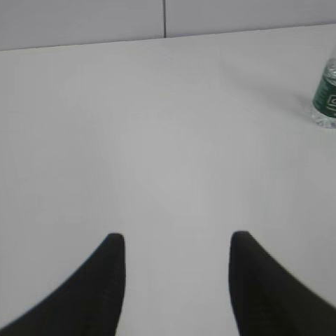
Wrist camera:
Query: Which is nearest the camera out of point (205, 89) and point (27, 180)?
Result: Point (27, 180)
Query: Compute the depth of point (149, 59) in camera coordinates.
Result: 66.2 cm
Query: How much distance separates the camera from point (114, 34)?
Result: 69.6 cm
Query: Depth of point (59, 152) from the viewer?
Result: 49.8 cm
